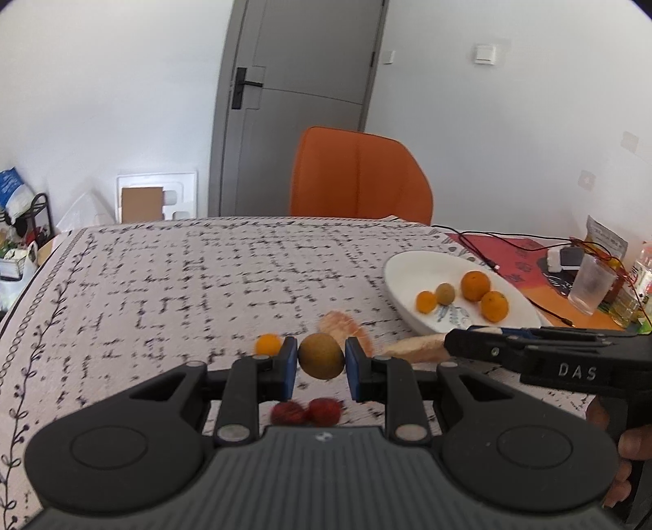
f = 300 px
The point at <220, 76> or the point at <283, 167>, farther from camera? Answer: the point at <283, 167>
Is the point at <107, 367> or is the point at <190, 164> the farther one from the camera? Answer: the point at <190, 164>
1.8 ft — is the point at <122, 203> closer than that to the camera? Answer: no
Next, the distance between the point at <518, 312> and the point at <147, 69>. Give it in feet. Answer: around 5.7 ft
